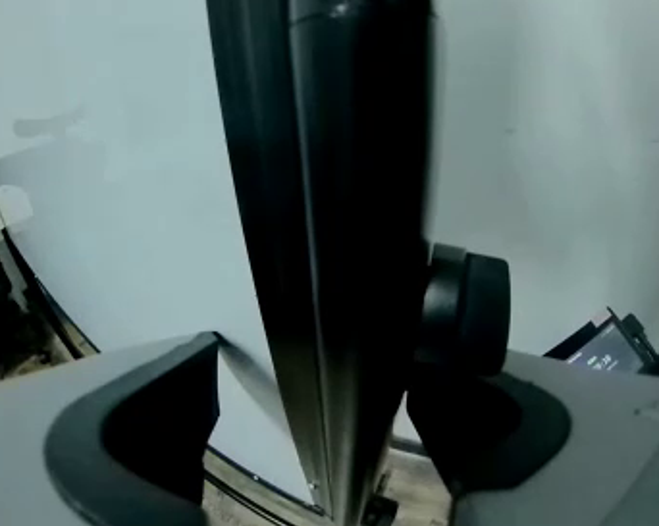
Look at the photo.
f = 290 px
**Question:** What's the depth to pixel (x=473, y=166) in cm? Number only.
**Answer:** 43.7

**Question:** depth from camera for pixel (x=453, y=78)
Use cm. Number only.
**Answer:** 36.8

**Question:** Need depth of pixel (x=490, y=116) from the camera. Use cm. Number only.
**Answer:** 38.1

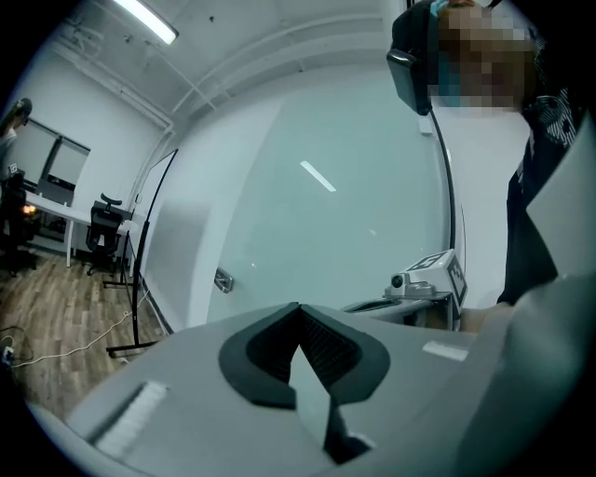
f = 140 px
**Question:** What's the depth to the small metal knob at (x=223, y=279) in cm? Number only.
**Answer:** 62.3

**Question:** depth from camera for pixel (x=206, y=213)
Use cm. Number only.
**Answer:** 109.3

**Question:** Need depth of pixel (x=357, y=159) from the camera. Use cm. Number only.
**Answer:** 52.8

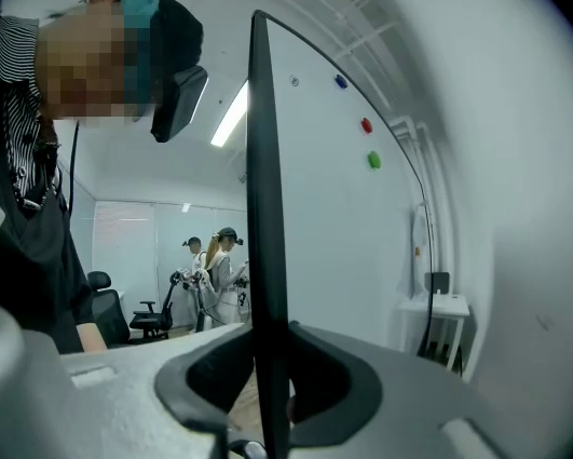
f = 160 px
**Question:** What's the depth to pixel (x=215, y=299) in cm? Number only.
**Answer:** 138.2

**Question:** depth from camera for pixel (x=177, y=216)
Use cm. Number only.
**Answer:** 281.2

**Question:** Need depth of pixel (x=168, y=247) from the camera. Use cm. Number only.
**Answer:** 262.4

